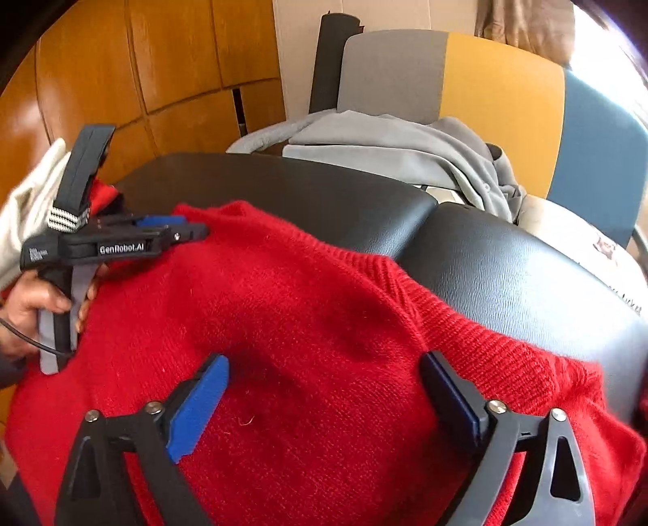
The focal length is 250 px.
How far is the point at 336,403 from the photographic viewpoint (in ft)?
0.32

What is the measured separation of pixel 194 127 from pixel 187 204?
2.596 feet

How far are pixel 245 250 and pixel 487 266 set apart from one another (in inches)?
7.73

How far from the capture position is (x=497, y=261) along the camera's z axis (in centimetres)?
18.2

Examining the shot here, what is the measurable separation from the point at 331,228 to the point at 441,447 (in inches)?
7.54

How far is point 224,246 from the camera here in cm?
18.1

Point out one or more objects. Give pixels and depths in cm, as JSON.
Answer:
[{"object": "grey garment", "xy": [405, 150], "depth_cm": 47.1}, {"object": "red knitted sweater", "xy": [308, 308], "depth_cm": 13.2}]

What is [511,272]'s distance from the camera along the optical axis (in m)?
0.17

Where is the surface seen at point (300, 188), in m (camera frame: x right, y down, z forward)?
(-0.026, -0.115, 0.284)

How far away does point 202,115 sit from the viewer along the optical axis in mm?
774

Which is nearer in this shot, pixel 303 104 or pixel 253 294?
pixel 253 294

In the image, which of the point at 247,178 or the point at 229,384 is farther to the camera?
the point at 247,178

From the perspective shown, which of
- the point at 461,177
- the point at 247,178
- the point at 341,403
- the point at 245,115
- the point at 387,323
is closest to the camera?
the point at 341,403

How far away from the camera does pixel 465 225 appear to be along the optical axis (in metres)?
0.22

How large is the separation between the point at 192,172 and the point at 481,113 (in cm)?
74.7

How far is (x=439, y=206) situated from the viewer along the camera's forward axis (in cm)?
24.6

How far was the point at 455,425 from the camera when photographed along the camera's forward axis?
0.07 metres

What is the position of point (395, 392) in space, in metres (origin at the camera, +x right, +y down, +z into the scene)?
(0.031, 0.047, 0.098)
